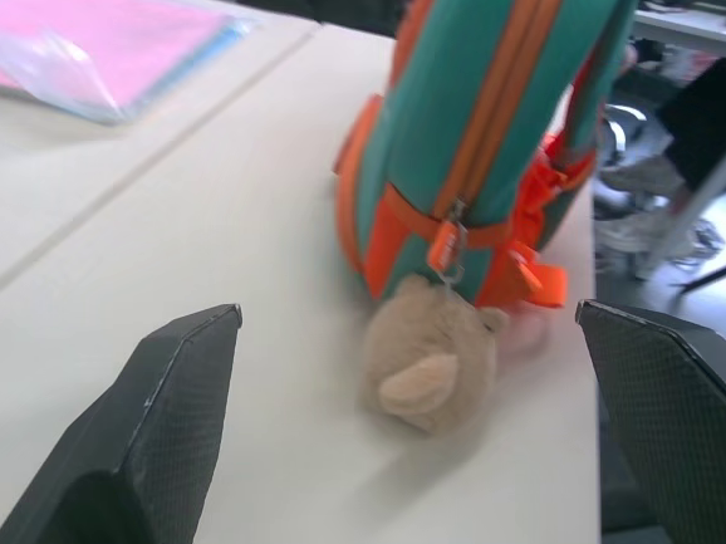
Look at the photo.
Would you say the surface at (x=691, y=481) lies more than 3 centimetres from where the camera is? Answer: yes
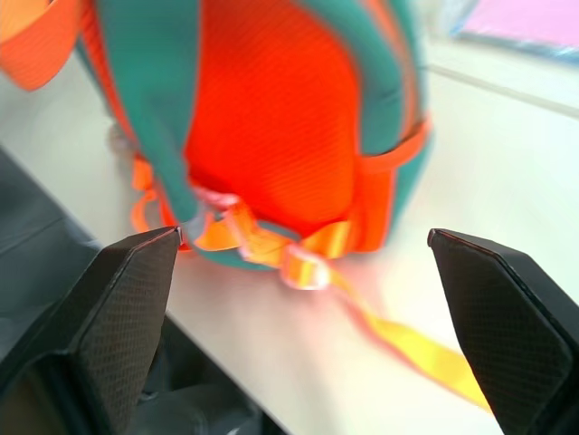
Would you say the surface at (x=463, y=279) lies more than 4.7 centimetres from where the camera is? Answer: yes
